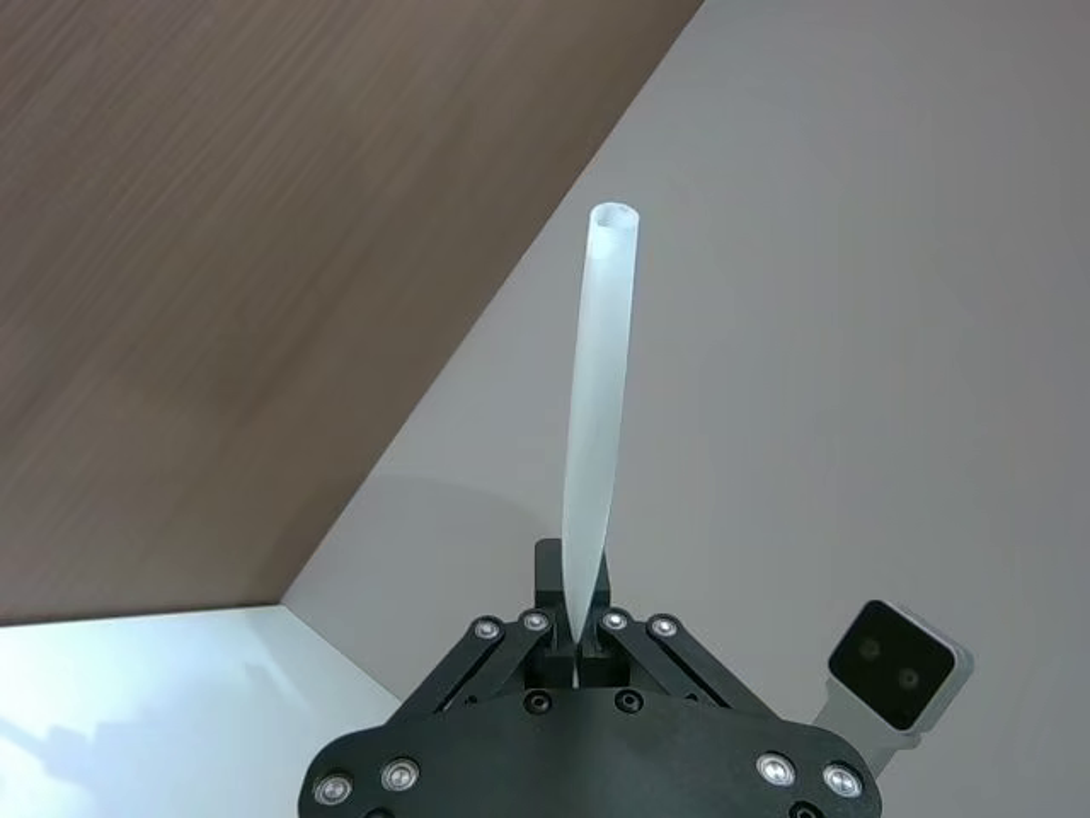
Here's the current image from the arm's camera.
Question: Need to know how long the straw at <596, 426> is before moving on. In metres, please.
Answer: 0.103 metres

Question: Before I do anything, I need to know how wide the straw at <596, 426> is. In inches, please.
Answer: 0.5 inches

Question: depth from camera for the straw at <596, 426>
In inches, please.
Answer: 6.2 inches

